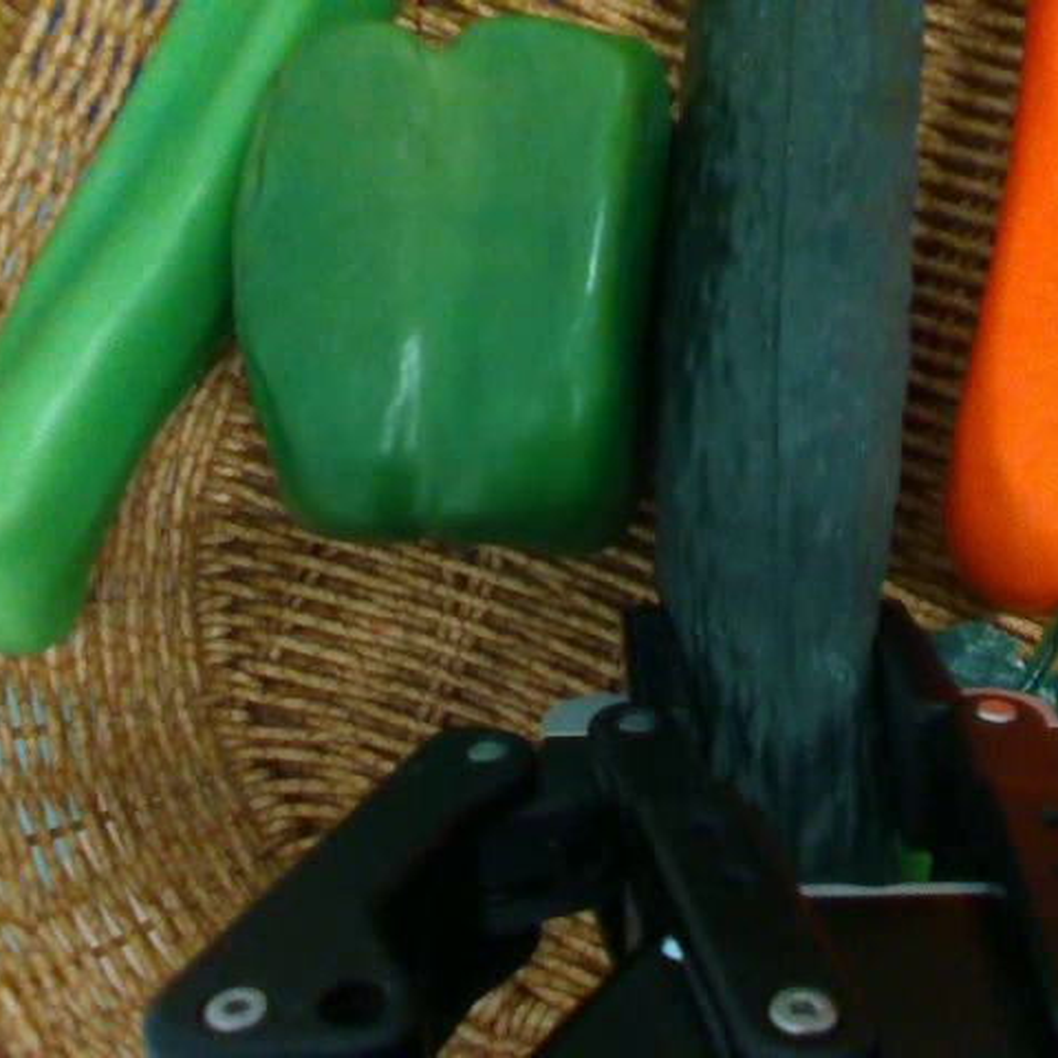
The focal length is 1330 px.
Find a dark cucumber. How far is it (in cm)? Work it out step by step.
Pixel: (785, 281)
Endpoints: (661, 433), (899, 441)
Size in the image = sqrt((899 - 661)^2 + (441 - 433)^2) = 238 px
Real size: about 3.2 cm
Depth = focal length * real size / size in the image = 1330 * 3.2 / 238 = 17.9 cm
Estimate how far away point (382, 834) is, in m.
0.128
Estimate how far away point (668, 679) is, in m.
0.165
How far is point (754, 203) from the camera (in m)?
0.178
